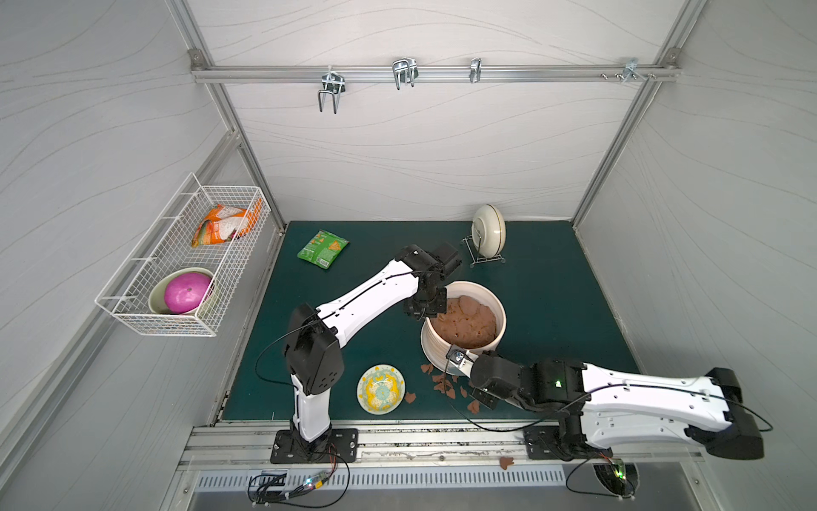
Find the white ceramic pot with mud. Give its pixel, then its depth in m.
(474, 319), 0.846 m
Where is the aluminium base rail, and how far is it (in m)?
(640, 445), 0.575 m
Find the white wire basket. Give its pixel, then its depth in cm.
(178, 279), 59.6 cm
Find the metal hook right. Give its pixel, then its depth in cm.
(630, 69), 78.3 cm
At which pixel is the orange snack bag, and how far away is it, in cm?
(224, 223), 73.0 cm
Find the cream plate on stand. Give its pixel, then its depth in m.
(488, 225), 0.989 m
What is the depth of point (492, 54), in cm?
80.8
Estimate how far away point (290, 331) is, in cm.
49.6
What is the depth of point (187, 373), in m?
0.775
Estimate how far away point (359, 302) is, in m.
0.504
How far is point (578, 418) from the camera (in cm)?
65.5
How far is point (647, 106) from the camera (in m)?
0.893
